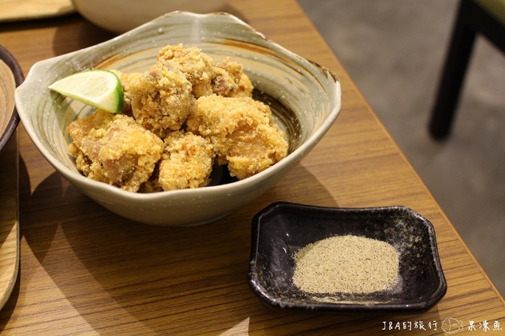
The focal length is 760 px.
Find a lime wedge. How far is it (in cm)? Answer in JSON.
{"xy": [93, 89], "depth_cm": 41.5}
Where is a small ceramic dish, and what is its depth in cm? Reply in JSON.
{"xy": [138, 52], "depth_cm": 46.7}
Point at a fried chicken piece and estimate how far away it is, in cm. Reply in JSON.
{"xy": [238, 132], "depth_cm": 40.5}
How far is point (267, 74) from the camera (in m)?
0.465
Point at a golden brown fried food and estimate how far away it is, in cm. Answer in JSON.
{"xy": [184, 125], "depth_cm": 42.2}
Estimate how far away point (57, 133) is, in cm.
41.9
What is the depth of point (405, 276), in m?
0.380
